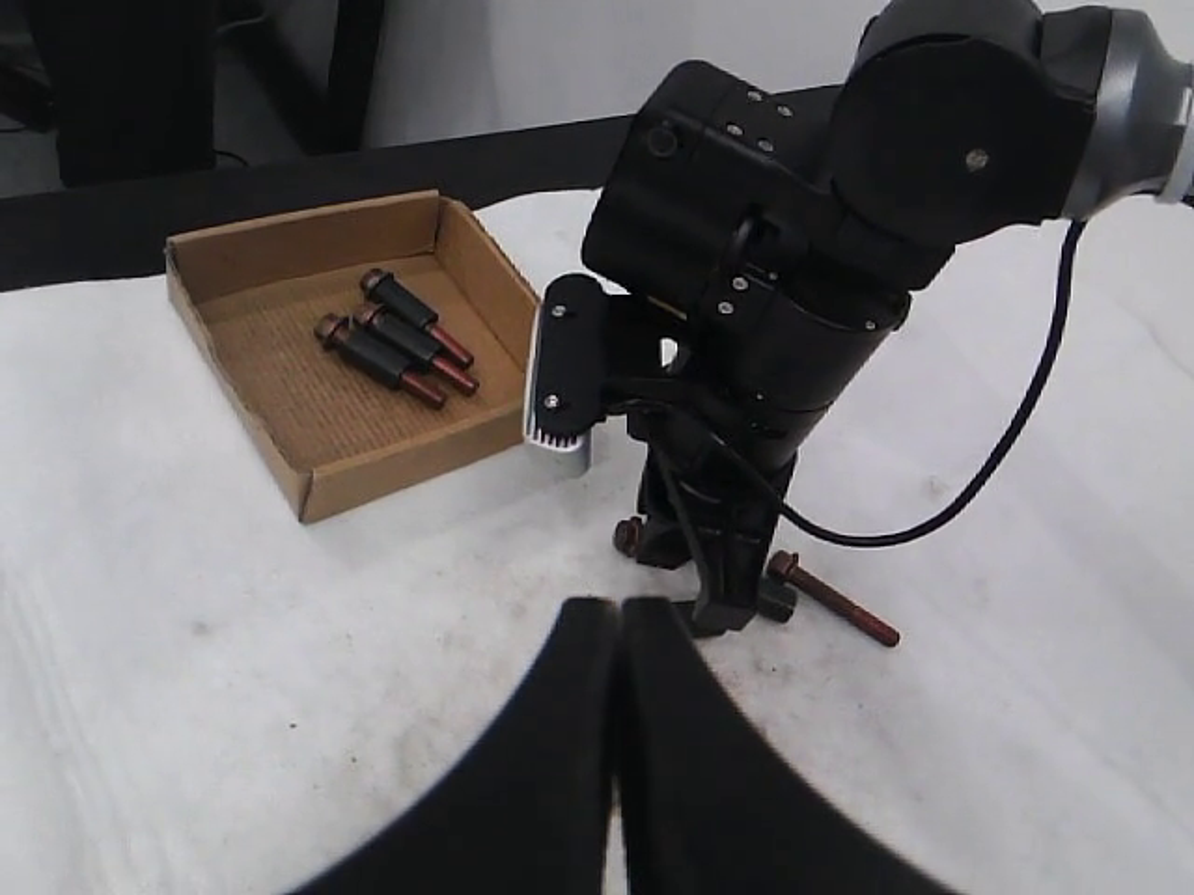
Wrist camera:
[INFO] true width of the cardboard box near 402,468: 17 cm
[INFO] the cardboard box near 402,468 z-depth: 42 cm
